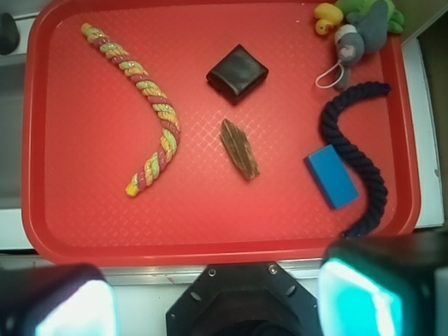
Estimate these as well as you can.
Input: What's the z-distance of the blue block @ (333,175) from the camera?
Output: roughly 28.5 centimeters
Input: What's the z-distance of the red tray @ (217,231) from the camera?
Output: roughly 28.6 centimeters
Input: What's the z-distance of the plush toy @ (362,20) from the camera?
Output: roughly 28.0 centimeters
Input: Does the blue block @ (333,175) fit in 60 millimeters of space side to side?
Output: yes
